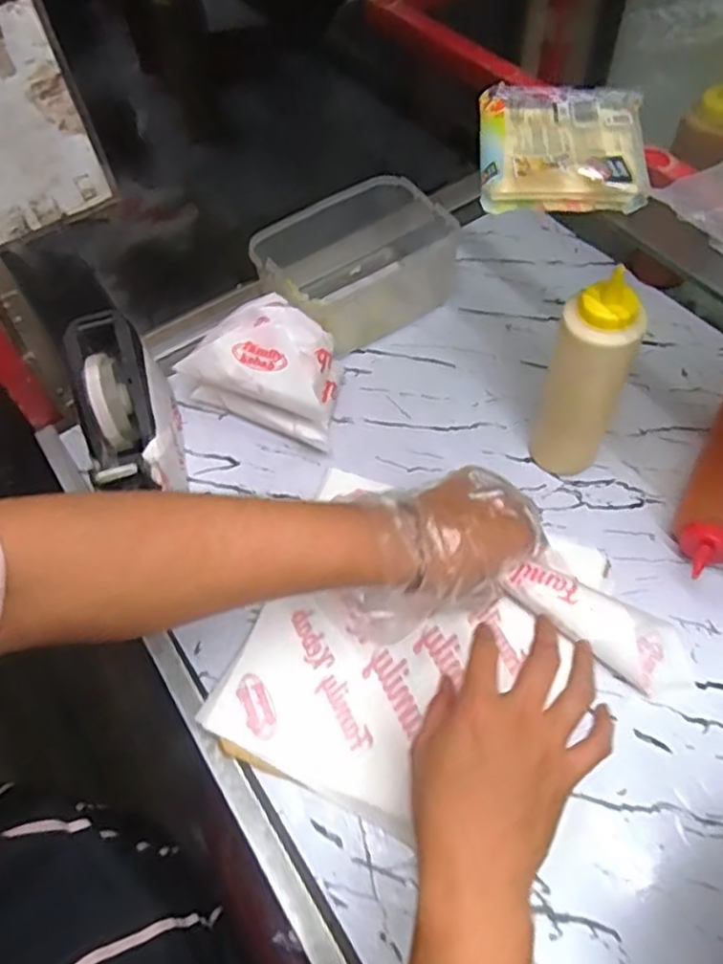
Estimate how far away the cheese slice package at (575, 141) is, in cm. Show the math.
Opposite edges: (479, 148), (644, 148)
Actual size ≈ 10.5 cm
Apparent size = 644 − 479 = 165 px
Focal length ≈ 660 px
Depth = focal length × actual size / apparent size = 660 × 10.5 / 165 = 42.0 cm
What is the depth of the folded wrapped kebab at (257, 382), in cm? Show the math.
Opposite edges: (175, 365), (330, 425)
Actual size ≈ 16.0 cm
Apparent size = √((330 − 175)² + (425 − 365)²) = 166 px
Depth = focal length × actual size / apparent size = 660 × 16.0 / 166 = 63.6 cm
